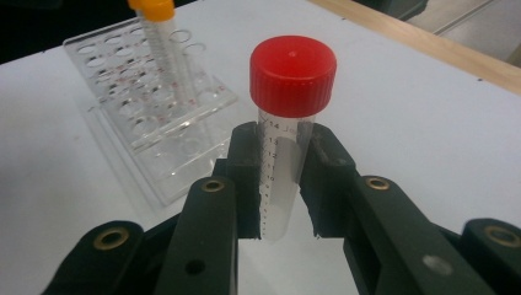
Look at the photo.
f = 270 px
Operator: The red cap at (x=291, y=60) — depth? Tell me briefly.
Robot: 53 mm.
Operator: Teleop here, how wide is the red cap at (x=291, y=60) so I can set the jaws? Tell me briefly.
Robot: 17 mm wide.
